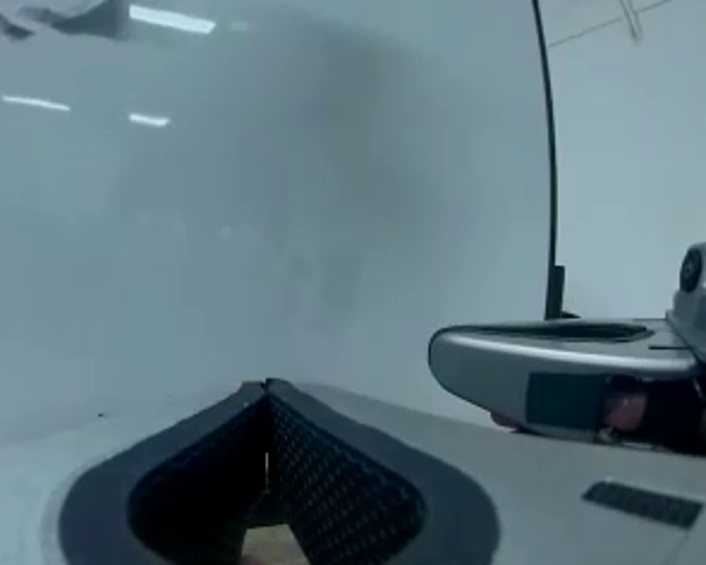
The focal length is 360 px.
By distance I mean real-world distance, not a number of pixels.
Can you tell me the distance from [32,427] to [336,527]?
378 mm

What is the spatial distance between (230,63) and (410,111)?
0.826 ft

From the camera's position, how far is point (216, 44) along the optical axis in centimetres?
31.5

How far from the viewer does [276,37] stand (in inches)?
13.78

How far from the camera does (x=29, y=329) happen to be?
10.32 inches

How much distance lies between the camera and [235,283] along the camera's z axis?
1.208 feet

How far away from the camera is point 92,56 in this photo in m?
0.247

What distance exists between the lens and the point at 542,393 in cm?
12.6

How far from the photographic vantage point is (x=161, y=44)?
0.930 ft

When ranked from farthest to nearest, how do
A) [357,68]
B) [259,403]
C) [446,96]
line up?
[446,96] → [357,68] → [259,403]

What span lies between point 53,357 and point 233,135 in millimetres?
298

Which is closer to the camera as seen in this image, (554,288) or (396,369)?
(396,369)

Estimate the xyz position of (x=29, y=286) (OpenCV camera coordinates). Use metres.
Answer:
(-0.298, 0.018, 0.256)

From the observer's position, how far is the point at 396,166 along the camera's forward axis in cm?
46.0

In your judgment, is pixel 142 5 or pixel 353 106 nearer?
pixel 142 5

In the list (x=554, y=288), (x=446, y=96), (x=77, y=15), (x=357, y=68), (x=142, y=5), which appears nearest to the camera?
(x=77, y=15)

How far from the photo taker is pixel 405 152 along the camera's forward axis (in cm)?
46.7

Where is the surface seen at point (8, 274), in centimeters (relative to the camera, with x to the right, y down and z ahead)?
(-31.7, 0.9, 24.3)

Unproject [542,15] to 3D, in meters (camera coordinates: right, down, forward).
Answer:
(0.967, -1.166, 1.390)

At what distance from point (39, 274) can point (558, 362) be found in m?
0.385

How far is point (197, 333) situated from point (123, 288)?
90mm

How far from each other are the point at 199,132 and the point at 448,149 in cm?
35.2
